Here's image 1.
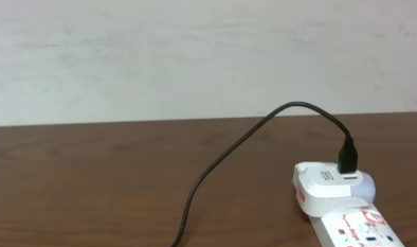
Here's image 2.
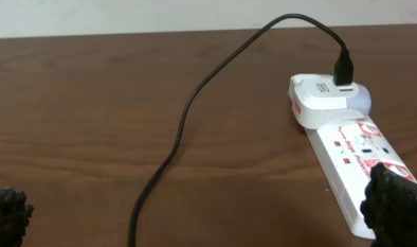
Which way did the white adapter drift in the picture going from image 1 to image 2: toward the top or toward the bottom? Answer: toward the top
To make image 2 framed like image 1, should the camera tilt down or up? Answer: up
